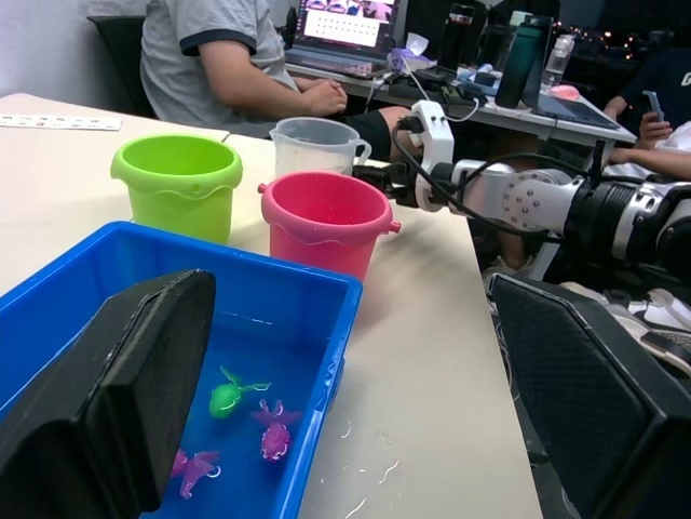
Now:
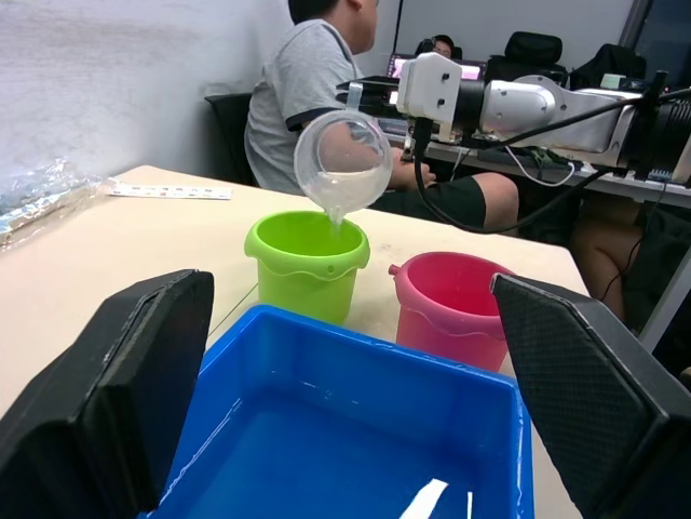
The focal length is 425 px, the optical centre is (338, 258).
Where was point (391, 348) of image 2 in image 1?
[243, 256]
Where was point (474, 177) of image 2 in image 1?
[380, 111]
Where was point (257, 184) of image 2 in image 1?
[155, 116]
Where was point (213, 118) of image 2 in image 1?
[100, 42]
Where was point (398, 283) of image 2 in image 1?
[263, 200]
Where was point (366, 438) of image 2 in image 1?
[229, 341]
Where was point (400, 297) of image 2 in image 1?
[263, 213]
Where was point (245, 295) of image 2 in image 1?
hidden
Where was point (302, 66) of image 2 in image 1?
out of view
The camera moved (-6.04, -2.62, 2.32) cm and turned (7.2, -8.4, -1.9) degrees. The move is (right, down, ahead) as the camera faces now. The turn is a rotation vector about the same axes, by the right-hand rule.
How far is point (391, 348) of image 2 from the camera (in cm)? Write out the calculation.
Match in image 1: (243, 256)
Lens distortion: small
Without the rotation = (243, 256) rotated by (-7.2, 8.4, 1.9) degrees = (306, 307)
Parallax in x = 306 − 391 = -85 px
Pixels from centre = 306 − 338 = -32 px
Depth = (focal length × move right − pixels from centre × move ahead) ÷ parallax = (425 × (-6.04) − (-32) × 2.32) ÷ (-85) = (-2567 − (-74.24)) ÷ (-85) = -2492.76 ÷ (-85) = 29.3 cm
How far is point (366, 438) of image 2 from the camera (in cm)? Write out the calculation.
Match in image 1: (229, 341)
Lens distortion: small
Without the rotation = (229, 341) rotated by (-7.2, 8.4, 1.9) degrees = (288, 392)
Parallax in x = 288 − 366 = -78 px
Pixels from centre = 288 − 338 = -50 px
Depth = (focal length × move right − pixels from centre × move ahead) ÷ parallax = (425 × (-6.04) − (-50) × 2.32) ÷ (-78) = (-2567 − (-116)) ÷ (-78) = -2451 ÷ (-78) = 31.4 cm
